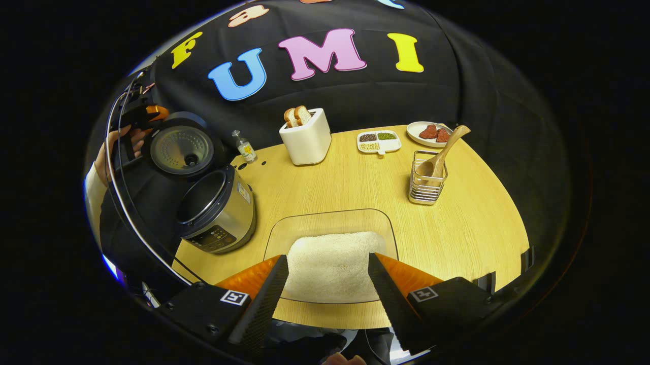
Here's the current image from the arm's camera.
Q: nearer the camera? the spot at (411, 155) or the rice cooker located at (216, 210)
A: rice cooker located at (216, 210)
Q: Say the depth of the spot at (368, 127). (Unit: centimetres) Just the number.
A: 80
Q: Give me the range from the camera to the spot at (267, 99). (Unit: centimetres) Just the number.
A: 68
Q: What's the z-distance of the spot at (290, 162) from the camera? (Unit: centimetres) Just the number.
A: 63
